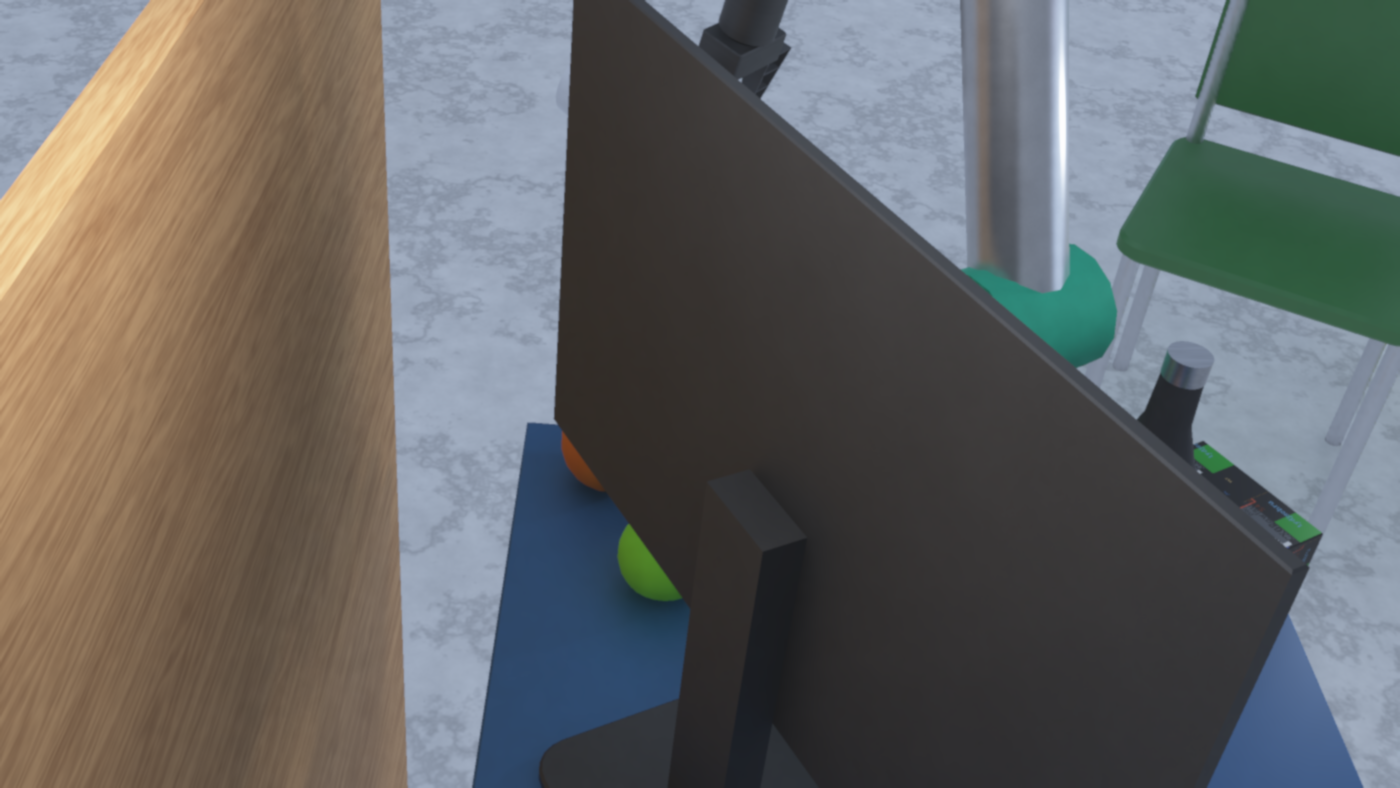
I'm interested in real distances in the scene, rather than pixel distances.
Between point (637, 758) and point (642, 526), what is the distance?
0.510 ft

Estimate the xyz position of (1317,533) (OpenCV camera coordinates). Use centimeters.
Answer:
(44.2, 10.0, 107.2)

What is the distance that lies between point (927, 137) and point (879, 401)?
283.9cm

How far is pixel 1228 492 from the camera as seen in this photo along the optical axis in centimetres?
110.0

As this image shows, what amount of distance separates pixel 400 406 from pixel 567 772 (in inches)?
61.74

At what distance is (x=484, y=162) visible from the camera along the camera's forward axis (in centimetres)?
309.8

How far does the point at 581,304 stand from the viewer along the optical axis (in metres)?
0.91

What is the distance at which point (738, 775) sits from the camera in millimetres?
815

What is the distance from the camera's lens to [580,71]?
0.83 meters

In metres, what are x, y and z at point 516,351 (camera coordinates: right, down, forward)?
(-0.316, -0.073, 2.581)

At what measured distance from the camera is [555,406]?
987 millimetres

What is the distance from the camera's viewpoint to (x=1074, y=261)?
41.98 inches

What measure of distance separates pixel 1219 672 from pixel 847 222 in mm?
239

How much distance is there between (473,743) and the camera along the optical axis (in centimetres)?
190.0

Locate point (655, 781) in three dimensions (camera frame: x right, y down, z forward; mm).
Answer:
(-28, 241, 931)

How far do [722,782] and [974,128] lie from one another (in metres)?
0.47

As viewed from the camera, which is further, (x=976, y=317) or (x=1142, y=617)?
(x=976, y=317)

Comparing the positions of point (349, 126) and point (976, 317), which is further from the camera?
point (349, 126)

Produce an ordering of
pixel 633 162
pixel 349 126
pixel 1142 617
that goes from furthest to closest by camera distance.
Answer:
pixel 349 126
pixel 633 162
pixel 1142 617

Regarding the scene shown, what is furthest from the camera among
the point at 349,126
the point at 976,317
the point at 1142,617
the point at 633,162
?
the point at 349,126

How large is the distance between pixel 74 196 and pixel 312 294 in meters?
0.38

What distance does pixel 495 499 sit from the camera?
2.27 metres
